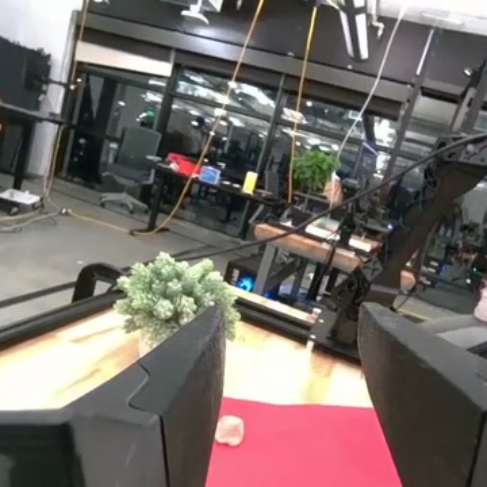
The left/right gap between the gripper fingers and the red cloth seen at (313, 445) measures six centimetres right.
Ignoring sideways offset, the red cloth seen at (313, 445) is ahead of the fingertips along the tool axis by twenty-eight centimetres.
